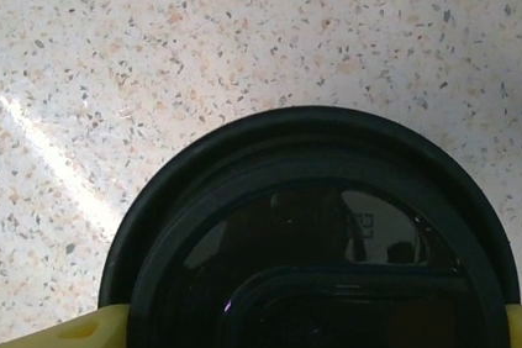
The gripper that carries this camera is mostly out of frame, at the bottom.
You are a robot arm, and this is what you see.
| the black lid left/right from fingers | 0.1cm to the left |
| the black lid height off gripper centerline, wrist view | 1.4cm up |
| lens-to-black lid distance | 8.8cm |
